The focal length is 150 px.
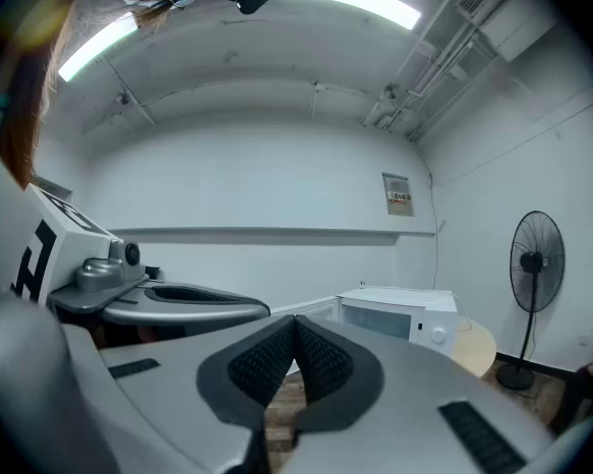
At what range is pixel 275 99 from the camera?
1526 millimetres

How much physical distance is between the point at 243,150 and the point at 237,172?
292mm

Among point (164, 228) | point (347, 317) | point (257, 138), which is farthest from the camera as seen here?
point (257, 138)

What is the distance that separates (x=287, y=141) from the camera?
1.590 m

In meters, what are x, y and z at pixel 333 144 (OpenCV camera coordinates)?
(0.437, -1.107, 1.663)

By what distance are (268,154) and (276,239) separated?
0.928m

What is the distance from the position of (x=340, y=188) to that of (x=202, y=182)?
4.736ft

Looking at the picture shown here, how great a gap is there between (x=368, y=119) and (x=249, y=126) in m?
1.559

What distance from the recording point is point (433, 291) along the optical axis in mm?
486

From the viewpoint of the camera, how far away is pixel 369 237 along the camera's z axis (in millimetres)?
1660

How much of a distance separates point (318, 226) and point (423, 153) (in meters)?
2.130

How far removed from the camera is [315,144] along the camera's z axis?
1631 millimetres

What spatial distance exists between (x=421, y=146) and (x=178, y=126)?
349.9cm

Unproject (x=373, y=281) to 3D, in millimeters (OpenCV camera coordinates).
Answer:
(877, 500, 1592)

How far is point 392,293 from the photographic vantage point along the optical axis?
57.2cm

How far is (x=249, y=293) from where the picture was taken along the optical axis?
1410 mm

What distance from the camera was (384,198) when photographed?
164.0 centimetres

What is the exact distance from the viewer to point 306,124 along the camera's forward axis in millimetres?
1670

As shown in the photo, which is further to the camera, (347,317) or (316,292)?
(316,292)

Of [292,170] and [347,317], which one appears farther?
[292,170]

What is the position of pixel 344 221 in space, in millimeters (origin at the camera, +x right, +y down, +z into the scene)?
(488, -163, 1525)

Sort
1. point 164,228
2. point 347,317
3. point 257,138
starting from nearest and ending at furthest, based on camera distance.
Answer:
point 347,317 → point 164,228 → point 257,138

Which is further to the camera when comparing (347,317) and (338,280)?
(338,280)
